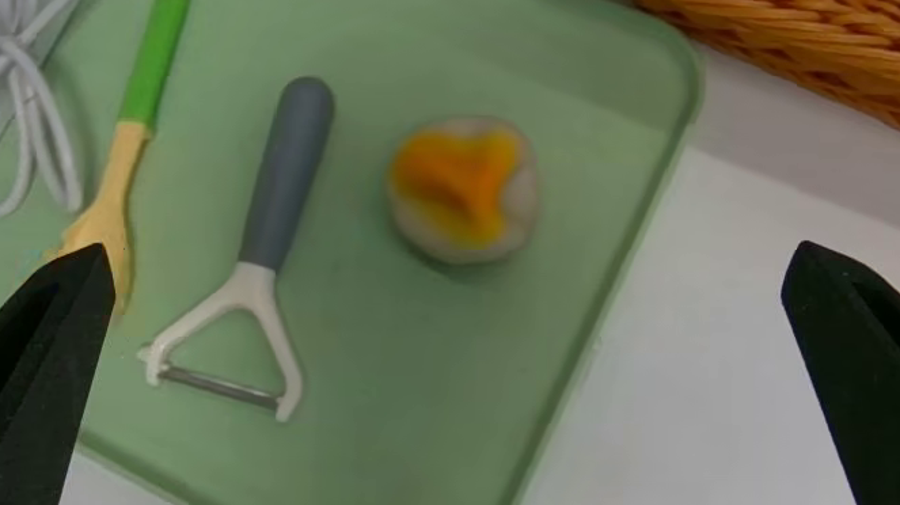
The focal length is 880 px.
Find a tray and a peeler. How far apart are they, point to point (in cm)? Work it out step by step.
Tray: pixel (365, 489), depth ≈ 34.7 cm
Peeler: pixel (304, 102), depth ≈ 36.8 cm
Difference across the image ≈ 15.9 cm
Depth difference = 36.8 - 34.7 = 2.1 cm
Distance = √(difference across the image² + depth difference²) = √(15.9² + 2.1²) = 16.0 cm
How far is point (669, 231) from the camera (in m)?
0.360
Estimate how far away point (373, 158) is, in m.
0.381
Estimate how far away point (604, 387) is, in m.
0.347
